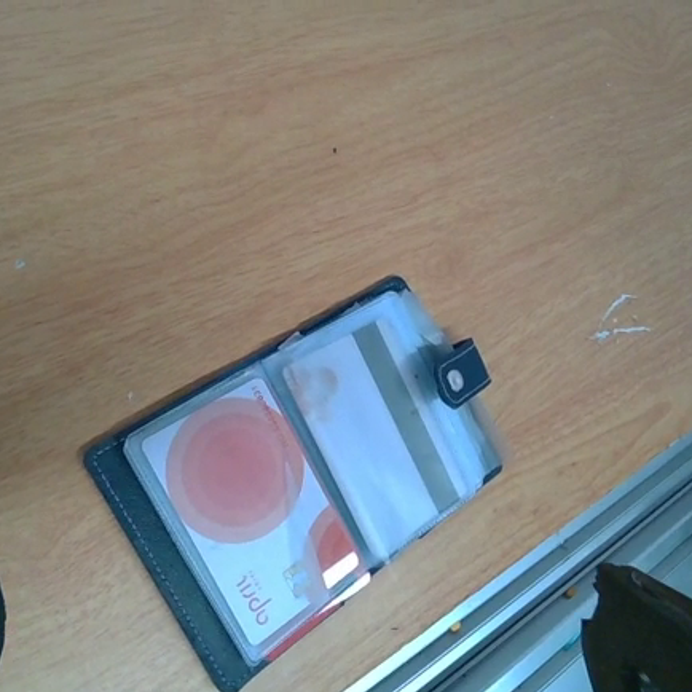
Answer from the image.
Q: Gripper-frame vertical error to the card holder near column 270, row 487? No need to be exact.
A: You'd move 3 in down.
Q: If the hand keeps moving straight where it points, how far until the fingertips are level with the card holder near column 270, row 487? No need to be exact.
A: Something like 5 in.
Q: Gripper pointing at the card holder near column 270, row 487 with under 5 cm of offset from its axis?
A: Nope
